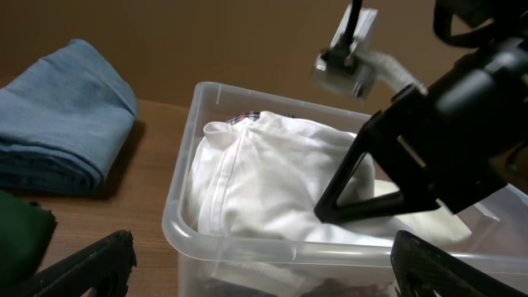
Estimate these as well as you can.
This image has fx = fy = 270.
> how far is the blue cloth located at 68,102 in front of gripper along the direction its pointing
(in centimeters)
Roughly 28.5 centimeters
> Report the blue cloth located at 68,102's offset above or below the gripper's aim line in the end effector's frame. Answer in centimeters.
3.1 centimeters down
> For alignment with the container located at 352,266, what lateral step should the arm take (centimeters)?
5.7 centimeters right
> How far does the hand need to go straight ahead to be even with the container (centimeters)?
Roughly 5.0 centimeters
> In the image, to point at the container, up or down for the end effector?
Down
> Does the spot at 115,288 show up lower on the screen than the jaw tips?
Yes
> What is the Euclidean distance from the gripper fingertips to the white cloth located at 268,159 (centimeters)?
Roughly 11.8 centimeters
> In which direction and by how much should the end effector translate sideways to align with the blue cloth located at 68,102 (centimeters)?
27.1 centimeters left
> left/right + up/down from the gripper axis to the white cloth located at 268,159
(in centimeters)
0.3 centimeters right and 2.8 centimeters down
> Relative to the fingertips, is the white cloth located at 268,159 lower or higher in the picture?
Higher
